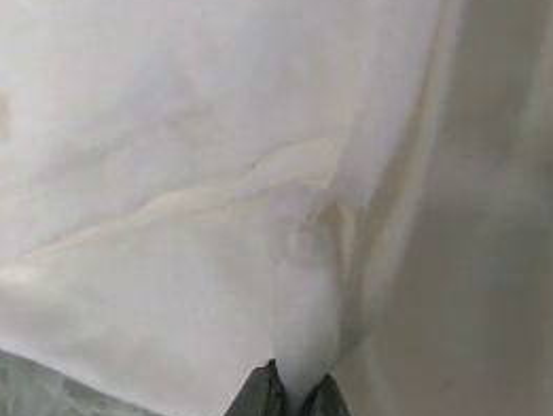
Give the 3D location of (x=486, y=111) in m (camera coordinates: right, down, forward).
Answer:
(0.048, -0.022, 0.189)

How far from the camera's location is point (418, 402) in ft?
0.631

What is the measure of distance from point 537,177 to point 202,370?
108 millimetres

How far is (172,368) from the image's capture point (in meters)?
0.239

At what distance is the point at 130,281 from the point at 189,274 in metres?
0.021

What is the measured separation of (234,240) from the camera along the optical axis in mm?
227

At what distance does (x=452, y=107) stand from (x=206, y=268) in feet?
0.271

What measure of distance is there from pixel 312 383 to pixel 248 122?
0.321 feet

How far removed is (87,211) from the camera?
0.821ft

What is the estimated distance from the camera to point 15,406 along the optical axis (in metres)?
0.270

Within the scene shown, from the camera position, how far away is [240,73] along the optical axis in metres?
0.220

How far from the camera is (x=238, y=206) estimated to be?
0.737 feet

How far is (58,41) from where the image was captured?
0.824ft

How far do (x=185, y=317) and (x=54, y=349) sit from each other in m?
0.051

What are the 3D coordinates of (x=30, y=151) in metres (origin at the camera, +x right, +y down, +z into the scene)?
(-0.074, -0.016, 0.259)

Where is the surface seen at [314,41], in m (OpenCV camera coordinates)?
(0.010, -0.040, 0.209)

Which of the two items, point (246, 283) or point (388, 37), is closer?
point (388, 37)

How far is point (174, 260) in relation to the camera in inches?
9.31

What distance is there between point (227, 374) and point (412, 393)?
6.0cm

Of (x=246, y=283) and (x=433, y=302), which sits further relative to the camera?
(x=246, y=283)
